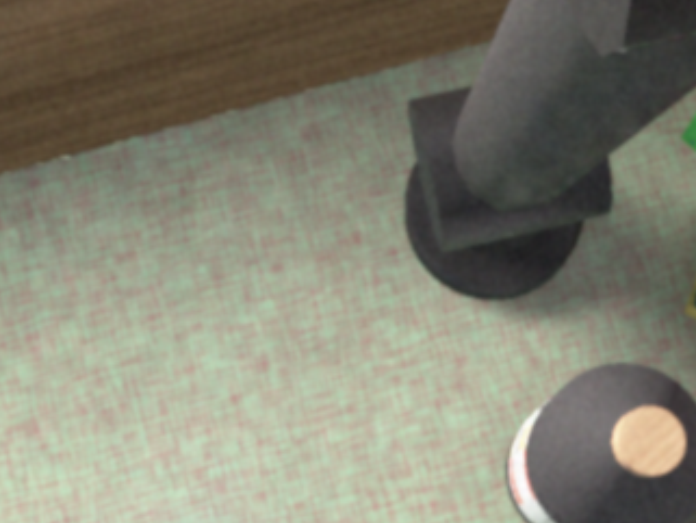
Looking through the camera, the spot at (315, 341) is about 99.9 centimeters away.
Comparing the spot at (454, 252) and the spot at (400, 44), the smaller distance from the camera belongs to the spot at (454, 252).
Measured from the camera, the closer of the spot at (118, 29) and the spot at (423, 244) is the spot at (423, 244).
